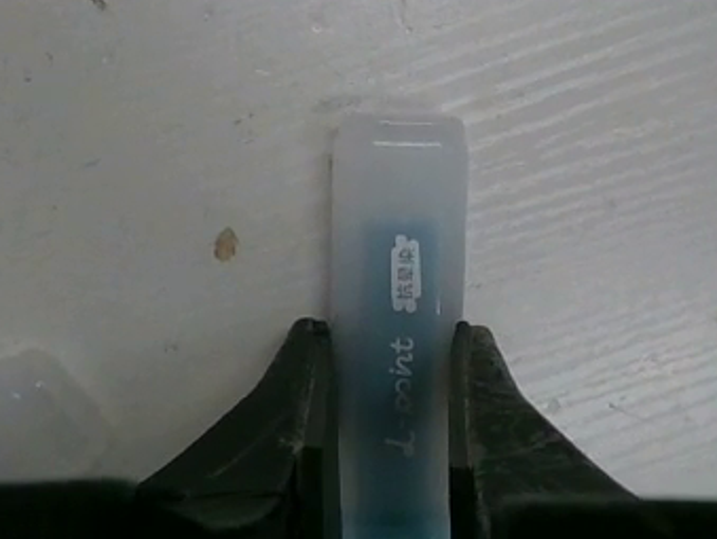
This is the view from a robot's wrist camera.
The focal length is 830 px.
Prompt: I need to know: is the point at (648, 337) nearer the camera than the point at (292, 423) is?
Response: no

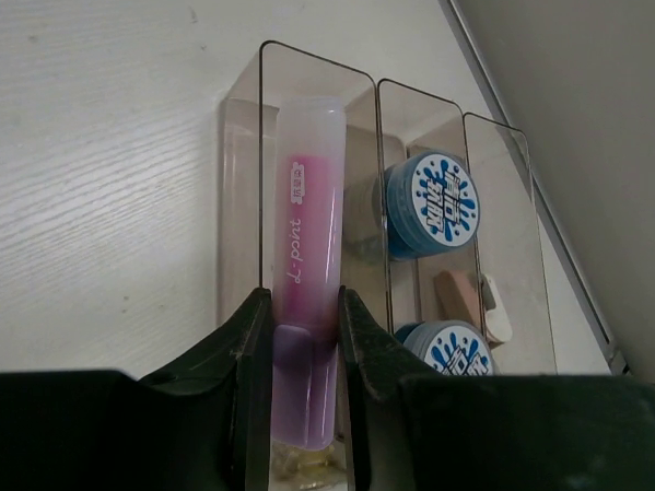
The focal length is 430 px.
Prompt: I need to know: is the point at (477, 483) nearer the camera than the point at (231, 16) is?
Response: yes

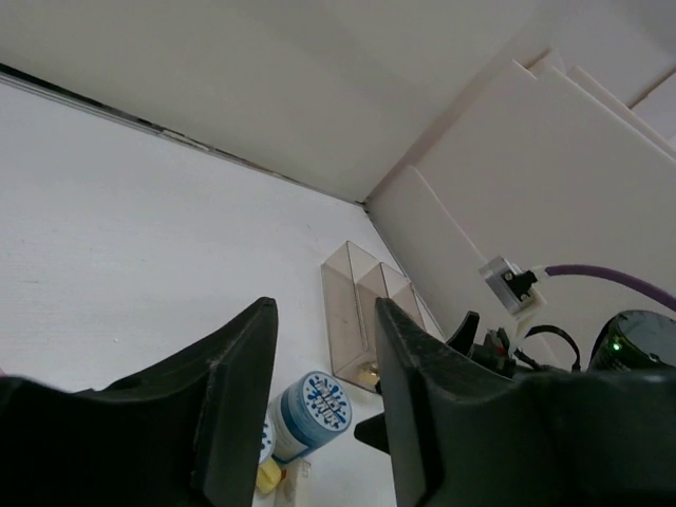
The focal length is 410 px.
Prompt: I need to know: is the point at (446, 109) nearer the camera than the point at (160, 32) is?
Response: no

